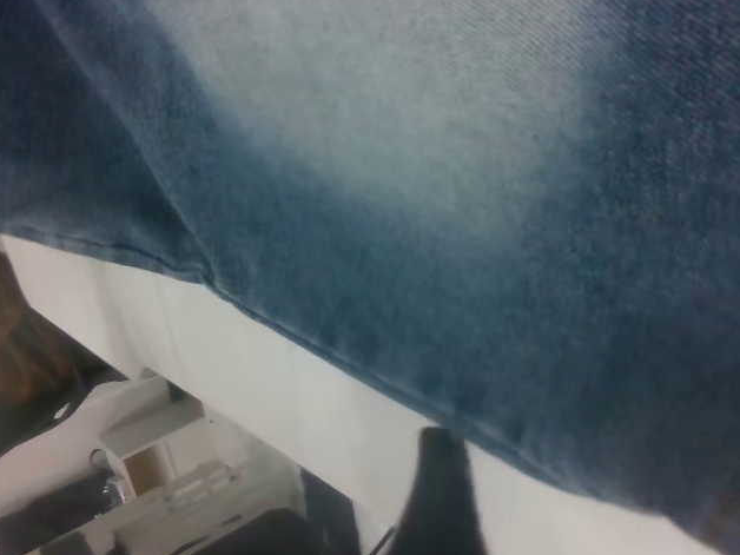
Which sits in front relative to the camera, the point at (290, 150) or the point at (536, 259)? the point at (536, 259)
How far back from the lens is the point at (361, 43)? about 18.6 cm
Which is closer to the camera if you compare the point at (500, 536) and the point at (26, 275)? the point at (500, 536)
